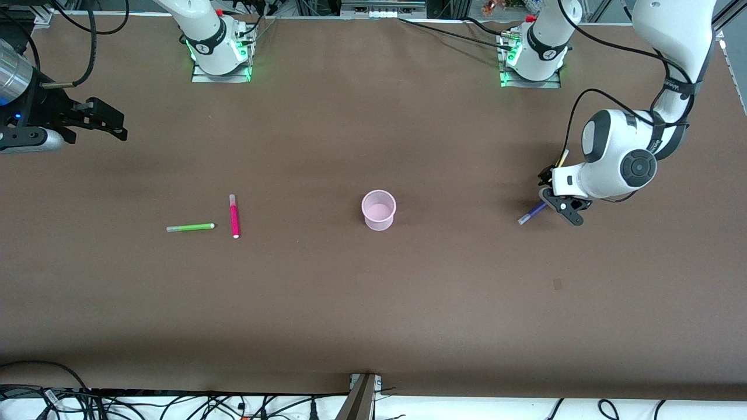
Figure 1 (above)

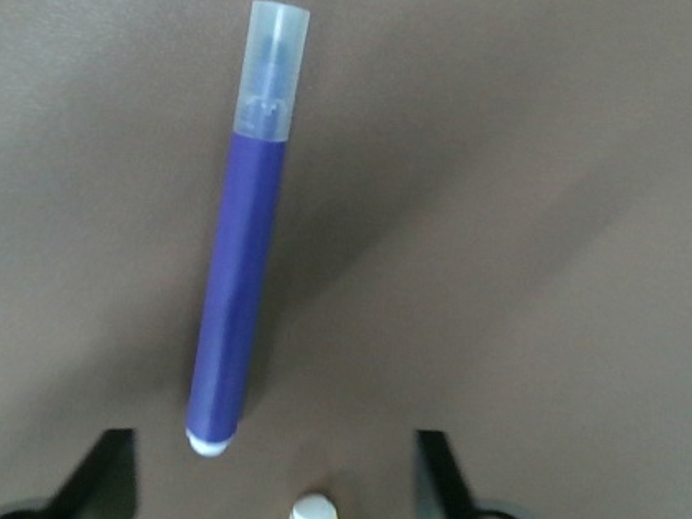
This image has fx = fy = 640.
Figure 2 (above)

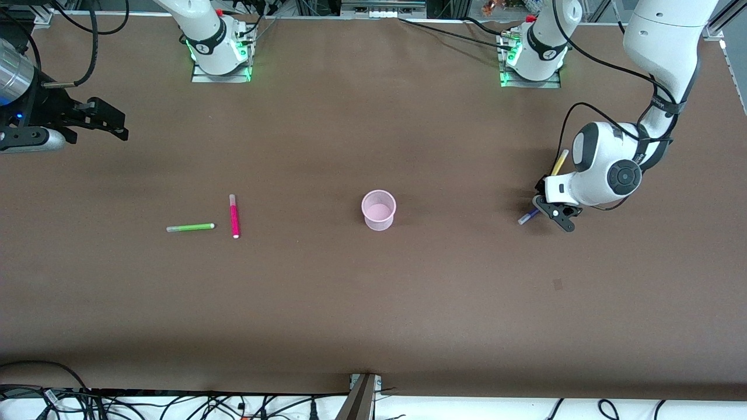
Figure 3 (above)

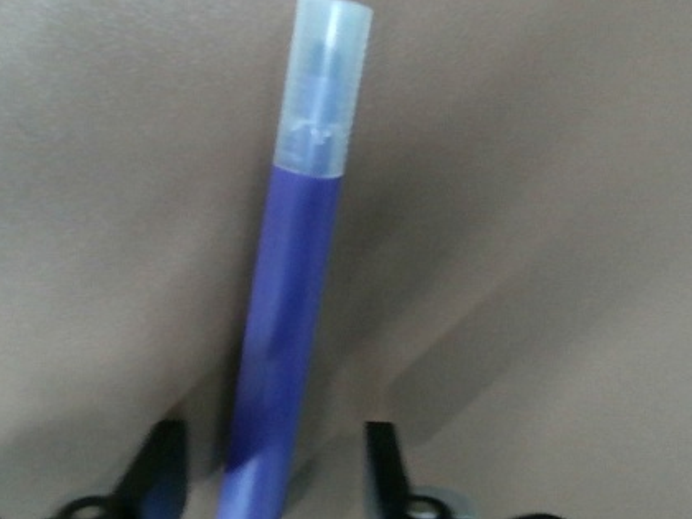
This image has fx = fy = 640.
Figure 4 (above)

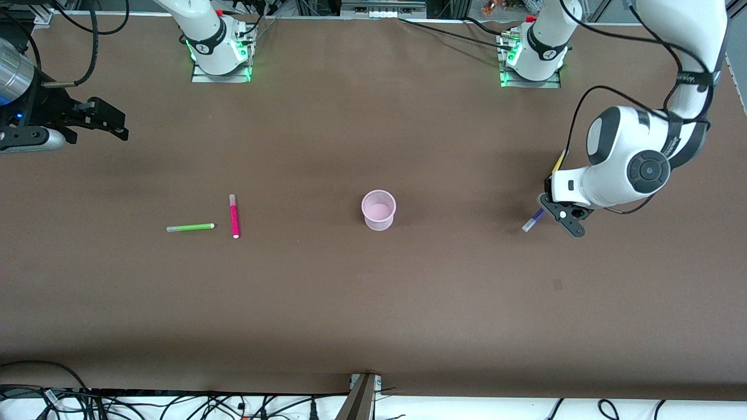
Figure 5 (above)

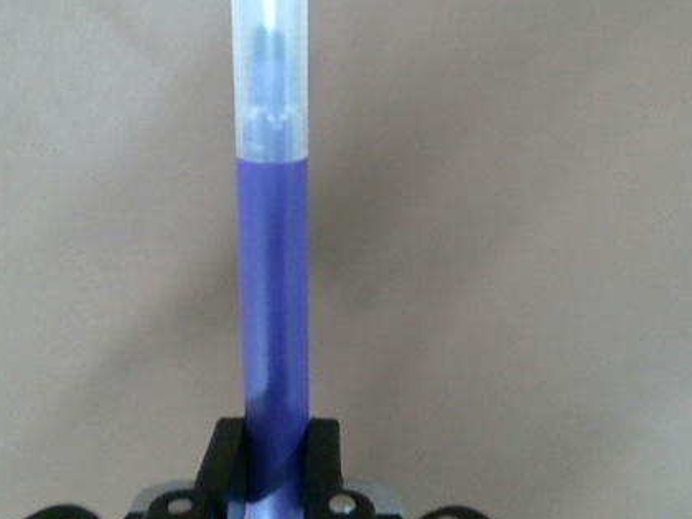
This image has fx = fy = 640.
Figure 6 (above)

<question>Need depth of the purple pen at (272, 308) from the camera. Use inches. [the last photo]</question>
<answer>Approximately 5.6 inches.</answer>
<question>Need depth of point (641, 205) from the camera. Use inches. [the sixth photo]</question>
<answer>Approximately 12.3 inches.</answer>
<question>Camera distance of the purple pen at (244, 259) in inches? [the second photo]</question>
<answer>Approximately 6.9 inches.</answer>
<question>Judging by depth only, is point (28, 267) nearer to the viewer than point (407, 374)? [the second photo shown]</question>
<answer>Yes.</answer>
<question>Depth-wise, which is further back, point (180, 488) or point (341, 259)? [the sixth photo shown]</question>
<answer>Point (341, 259).</answer>
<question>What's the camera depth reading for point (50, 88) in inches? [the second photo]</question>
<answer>Approximately 6.3 inches.</answer>
